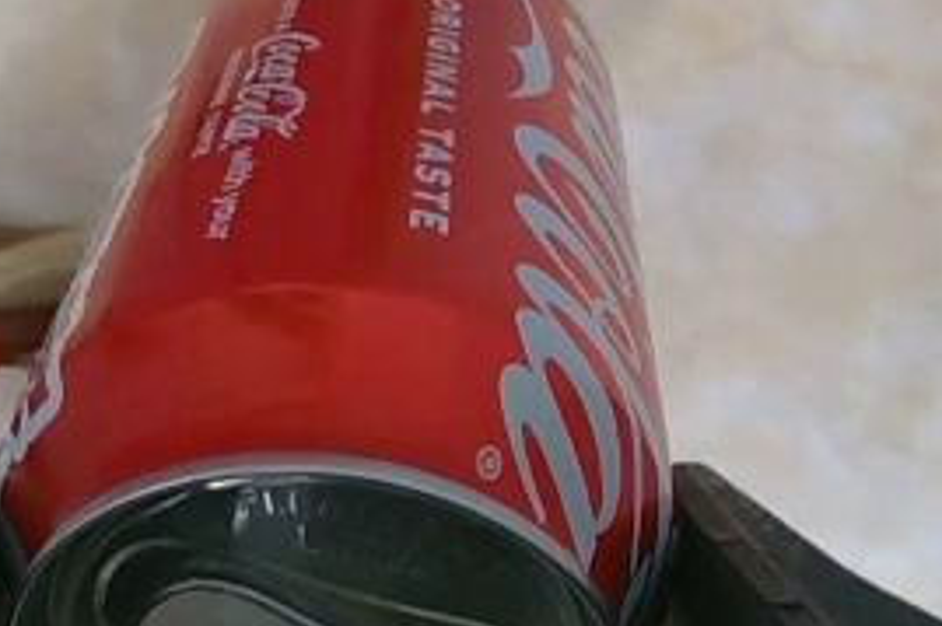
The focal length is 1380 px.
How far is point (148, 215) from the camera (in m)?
0.133
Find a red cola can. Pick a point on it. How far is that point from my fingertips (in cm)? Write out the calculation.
Where the fingertips would meet: pixel (357, 467), depth ≈ 14.9 cm
Red cola can: pixel (334, 487), depth ≈ 10.6 cm
Ahead = object depth − fingertip depth = 10.6 − 14.9 = -4.3 cm
Right of the fingertips ≈ -0.1 cm
Down from the fingertips ≈ -0.4 cm
Distance = √(ahead² + right² + down²) = √((-4.3)² + (-0.1)² + (-0.4)²) = 4.3 cm
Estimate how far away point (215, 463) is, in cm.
10.7
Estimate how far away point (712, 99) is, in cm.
44.2
